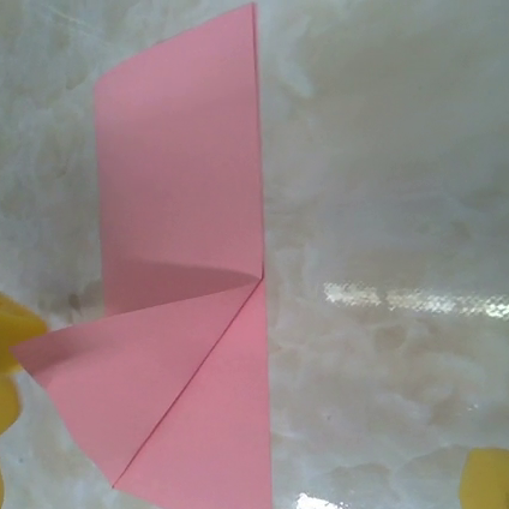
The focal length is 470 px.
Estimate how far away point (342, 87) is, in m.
0.140
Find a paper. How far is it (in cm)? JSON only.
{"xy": [159, 384], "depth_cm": 19.7}
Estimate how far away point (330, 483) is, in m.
0.143
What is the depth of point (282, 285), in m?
0.155
